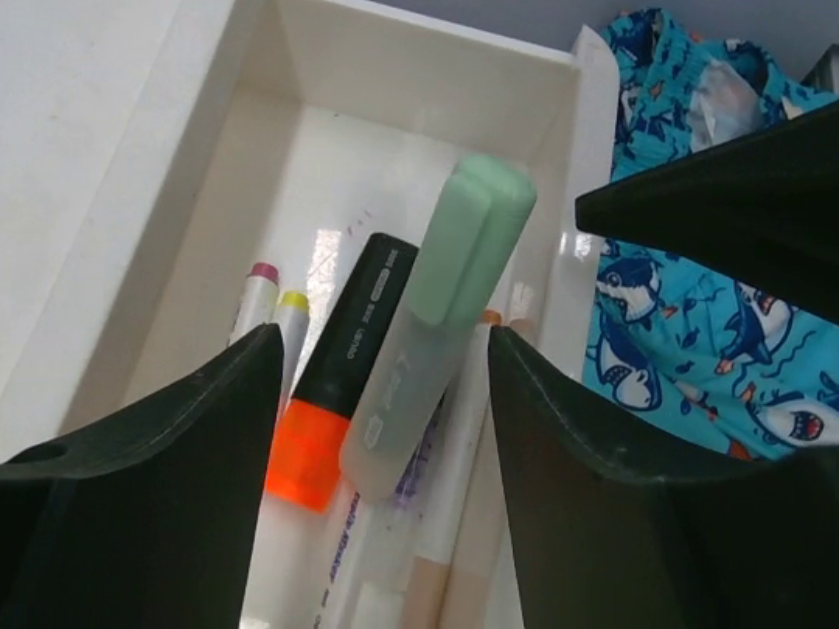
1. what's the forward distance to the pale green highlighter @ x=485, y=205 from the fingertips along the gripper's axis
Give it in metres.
0.023
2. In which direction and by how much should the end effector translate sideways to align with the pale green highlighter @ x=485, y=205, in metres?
right 0.024
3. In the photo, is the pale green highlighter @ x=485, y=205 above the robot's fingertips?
yes
